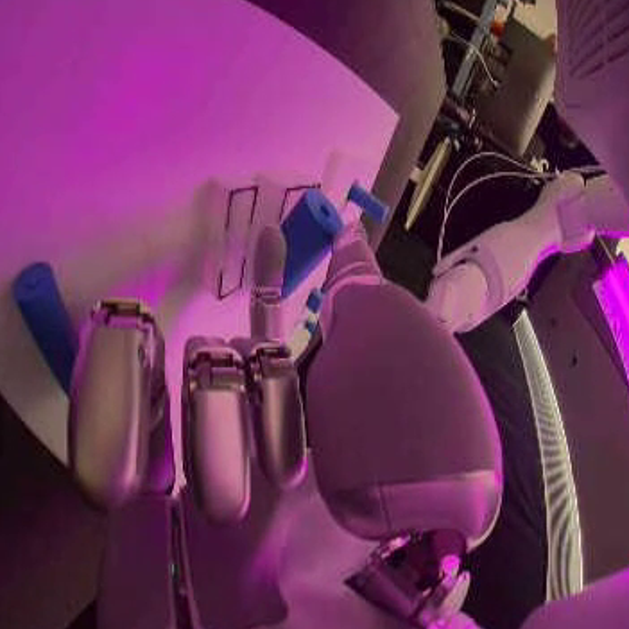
**Question:** In the actual world, point (339, 72) is how far from point (183, 291)? In cm, please. Number only.
**Answer:** 15.3

**Question:** At what distance from the camera does point (300, 232) appear? In cm, please. Number only.
**Answer:** 13.6

**Question:** How much distance lies between point (499, 373) and point (393, 63), point to point? In cm, please. Number only.
**Answer:** 224.2

**Question:** Tell me if point (241, 74) is beyond 20 cm from the camera.
**Answer:** No.

**Question:** Depth of point (499, 373) minus depth of point (393, 63)? In cm, please. Number only.
**Answer:** 153.5

**Question:** Is point (248, 47) further back in the scene than point (339, 72)?
**Answer:** No.

**Question:** camera to point (183, 291) distance pls
In cm, please. Number only.
**Answer:** 12.1

**Question:** Measure how far point (300, 232) and point (248, 47) are from each other. In cm, please. Number only.
**Answer:** 8.3

